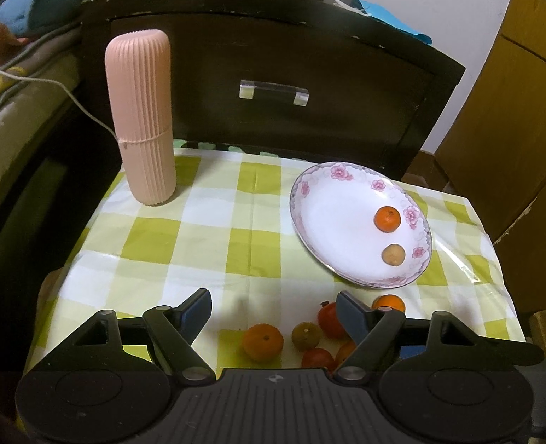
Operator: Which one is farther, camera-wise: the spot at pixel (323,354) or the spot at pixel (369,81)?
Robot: The spot at pixel (369,81).
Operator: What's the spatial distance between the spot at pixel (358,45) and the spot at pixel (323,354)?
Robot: 35.6 cm.
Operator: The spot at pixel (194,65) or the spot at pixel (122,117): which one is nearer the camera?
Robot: The spot at pixel (122,117).
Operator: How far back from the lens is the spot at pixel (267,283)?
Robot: 25.5 cm.
